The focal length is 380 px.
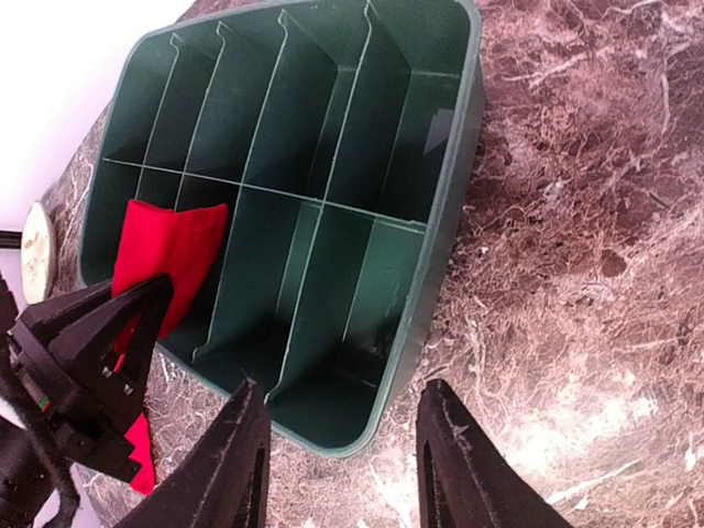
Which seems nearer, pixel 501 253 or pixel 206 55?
pixel 501 253

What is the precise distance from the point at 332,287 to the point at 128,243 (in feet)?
0.38

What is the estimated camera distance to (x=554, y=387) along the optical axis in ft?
0.63

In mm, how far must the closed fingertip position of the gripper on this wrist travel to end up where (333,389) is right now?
150

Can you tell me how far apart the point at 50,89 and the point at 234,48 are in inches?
15.07

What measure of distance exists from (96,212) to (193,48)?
0.17m

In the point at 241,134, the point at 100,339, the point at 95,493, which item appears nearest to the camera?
the point at 100,339

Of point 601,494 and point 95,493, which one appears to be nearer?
point 601,494

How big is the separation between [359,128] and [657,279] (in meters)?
0.19

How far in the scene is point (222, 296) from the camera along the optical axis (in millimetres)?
222

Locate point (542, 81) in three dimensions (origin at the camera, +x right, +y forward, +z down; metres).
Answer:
(0.127, 0.196, -0.116)

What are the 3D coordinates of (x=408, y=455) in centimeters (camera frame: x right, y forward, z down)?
(4.6, 23.2, 13.0)

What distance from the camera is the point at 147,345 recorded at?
18.1cm

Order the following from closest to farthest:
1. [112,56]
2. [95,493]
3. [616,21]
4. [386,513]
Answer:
[616,21] < [386,513] < [112,56] < [95,493]

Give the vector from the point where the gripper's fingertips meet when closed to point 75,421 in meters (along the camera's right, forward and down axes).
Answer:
(-0.113, 0.042, 0.036)

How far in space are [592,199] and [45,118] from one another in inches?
26.58

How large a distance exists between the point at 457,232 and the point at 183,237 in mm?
157

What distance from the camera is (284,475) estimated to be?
0.916ft

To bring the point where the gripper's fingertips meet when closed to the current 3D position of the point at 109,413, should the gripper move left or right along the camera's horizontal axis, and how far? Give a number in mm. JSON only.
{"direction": "left", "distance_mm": 111}

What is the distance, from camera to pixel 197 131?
23.8 cm

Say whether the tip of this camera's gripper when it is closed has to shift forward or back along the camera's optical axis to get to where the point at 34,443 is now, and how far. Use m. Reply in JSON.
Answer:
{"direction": "forward", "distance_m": 0.025}

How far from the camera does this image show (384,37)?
7.40 inches

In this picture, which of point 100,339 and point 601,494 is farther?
point 601,494

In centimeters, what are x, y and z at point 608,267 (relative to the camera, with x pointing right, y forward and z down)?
(15.3, 17.9, 0.2)

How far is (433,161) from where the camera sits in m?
0.23

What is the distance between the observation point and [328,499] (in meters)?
0.26

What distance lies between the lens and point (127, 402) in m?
0.16
